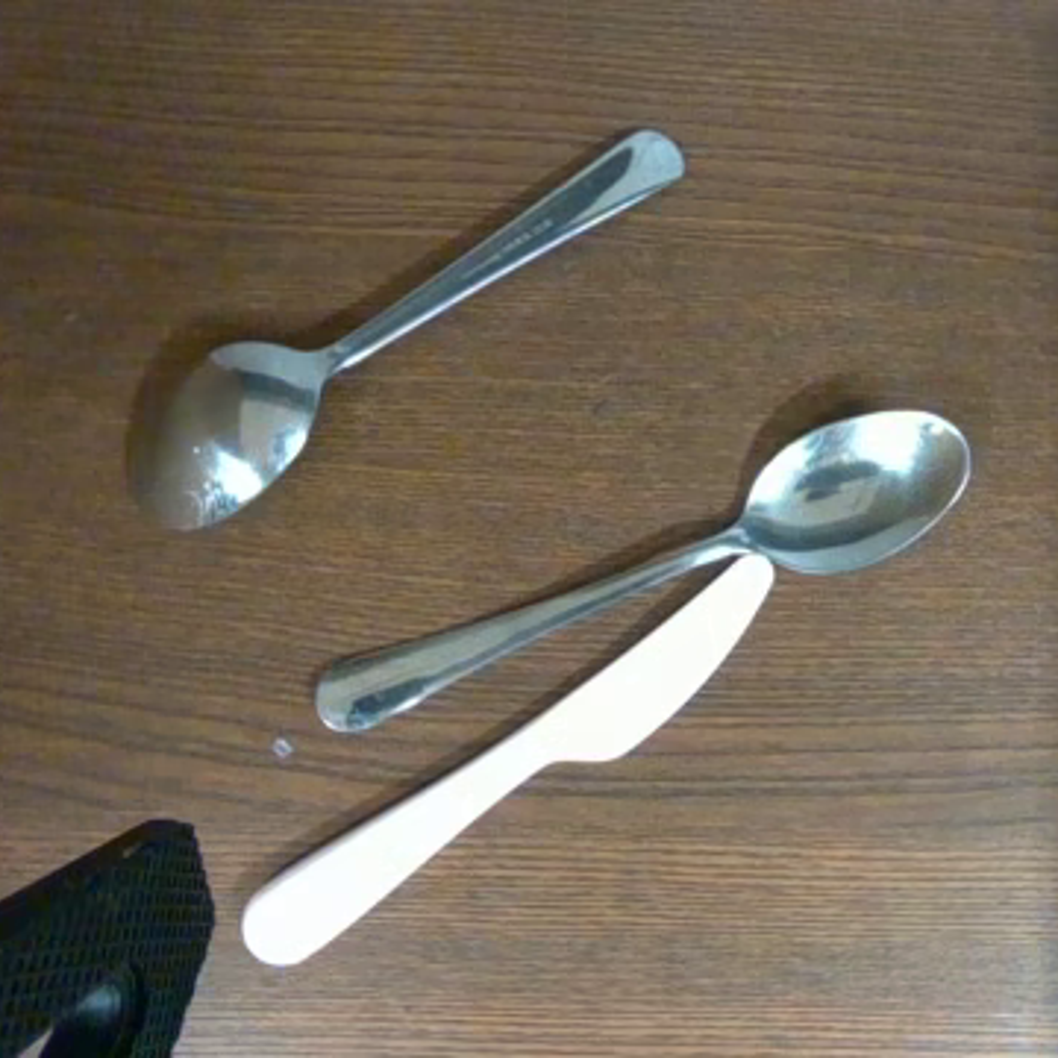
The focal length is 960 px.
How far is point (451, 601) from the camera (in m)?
0.274
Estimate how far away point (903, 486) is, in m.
0.278
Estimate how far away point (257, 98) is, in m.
0.288
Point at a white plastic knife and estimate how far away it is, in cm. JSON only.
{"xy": [330, 886], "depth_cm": 26.4}
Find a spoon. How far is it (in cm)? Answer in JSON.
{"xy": [853, 489], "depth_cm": 27.8}
